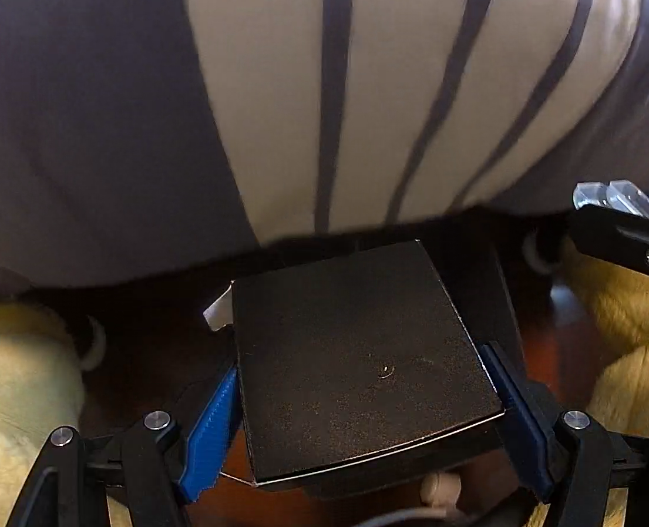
**Question:** Please estimate how far the spot at 574,37 lies from the spot at 63,244.
A: 297 millimeters B: 461 millimeters
**Answer:** A

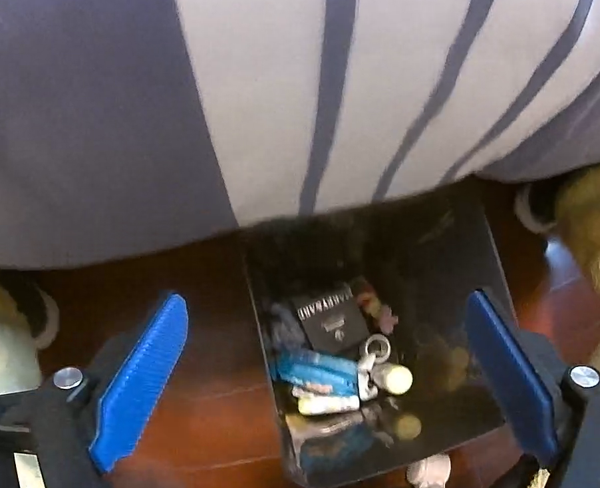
**Question:** Please estimate how far the spot at 61,171 lies from the spot at 282,192.
A: 62 millimeters B: 123 millimeters C: 31 millimeters D: 244 millimeters
**Answer:** B

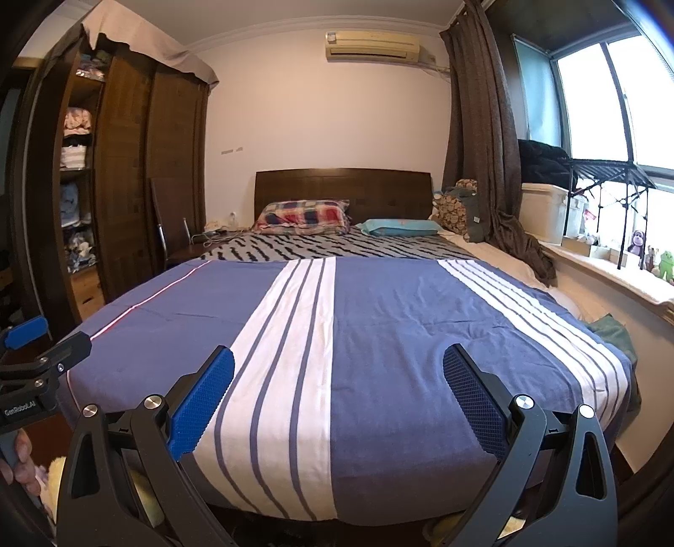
**Question:** Please estimate how far the spot at 441,305 lies from the spot at 385,138.
A: 878 millimeters B: 1804 millimeters C: 7619 millimeters D: 3707 millimeters
**Answer:** B

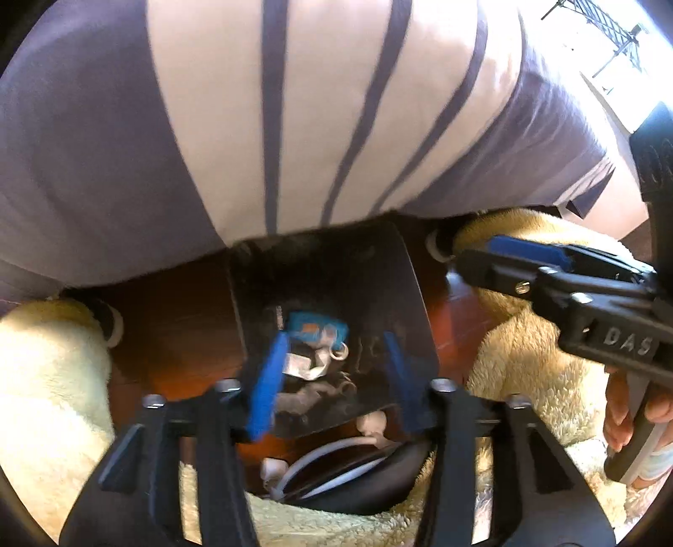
**Question:** Please estimate how far the spot at 534,130 lies from the spot at 347,160.
A: 274 millimeters B: 168 millimeters
**Answer:** B

